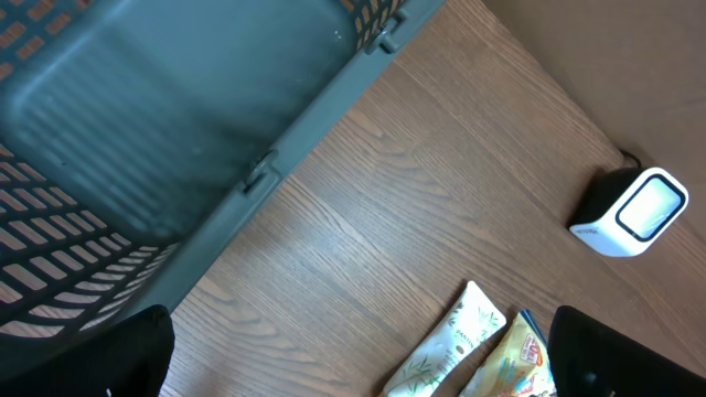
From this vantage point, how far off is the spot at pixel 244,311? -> 434 millimetres.
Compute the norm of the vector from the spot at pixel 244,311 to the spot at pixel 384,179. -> 243 millimetres.
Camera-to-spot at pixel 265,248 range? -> 442 millimetres.
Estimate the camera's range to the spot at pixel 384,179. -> 481 millimetres.
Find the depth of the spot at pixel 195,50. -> 404 millimetres.
